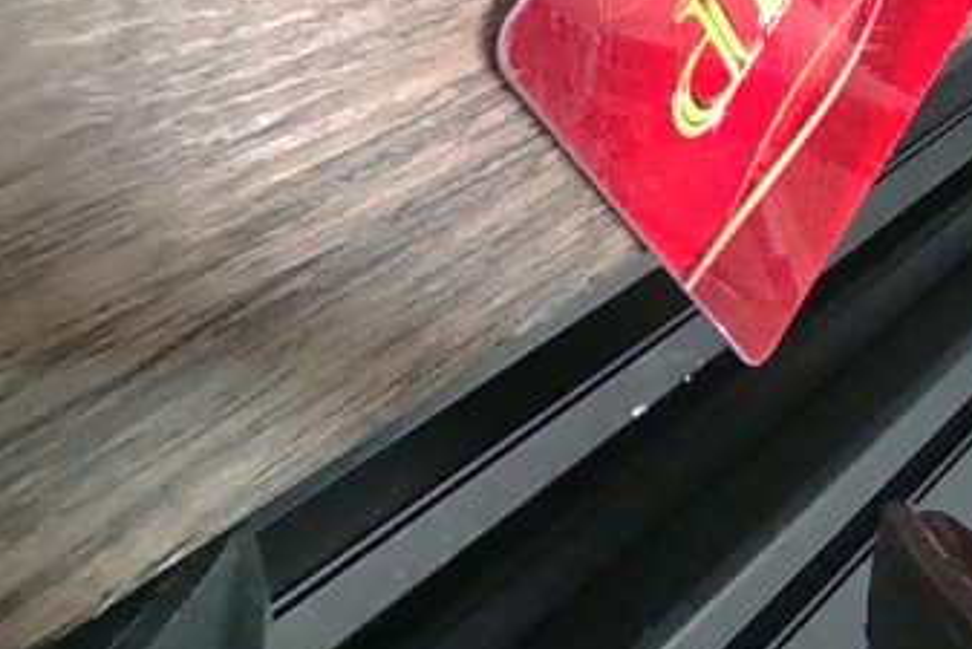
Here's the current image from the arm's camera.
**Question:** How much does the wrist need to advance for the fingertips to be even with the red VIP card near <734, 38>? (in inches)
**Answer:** Around 0.8 inches to go.

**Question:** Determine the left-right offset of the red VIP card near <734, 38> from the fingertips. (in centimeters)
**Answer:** Maybe 1.4 centimeters to the right.

